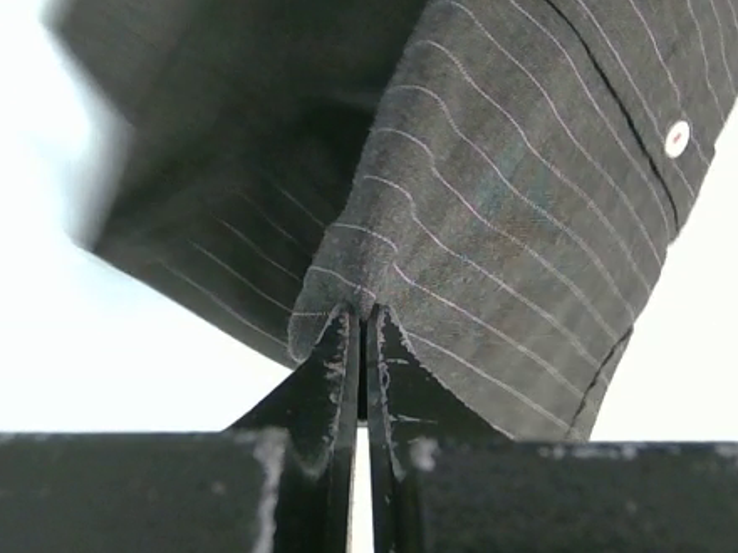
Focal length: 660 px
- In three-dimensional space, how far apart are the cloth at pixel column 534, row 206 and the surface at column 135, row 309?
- 137 millimeters
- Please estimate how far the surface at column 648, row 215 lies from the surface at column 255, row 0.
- 164 millimeters
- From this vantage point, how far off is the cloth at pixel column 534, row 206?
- 193 millimeters
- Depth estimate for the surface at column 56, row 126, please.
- 203 millimeters
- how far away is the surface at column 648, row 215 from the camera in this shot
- 240 millimeters
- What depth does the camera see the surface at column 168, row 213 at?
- 220 millimeters
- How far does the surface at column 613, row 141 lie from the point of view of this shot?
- 210 millimeters
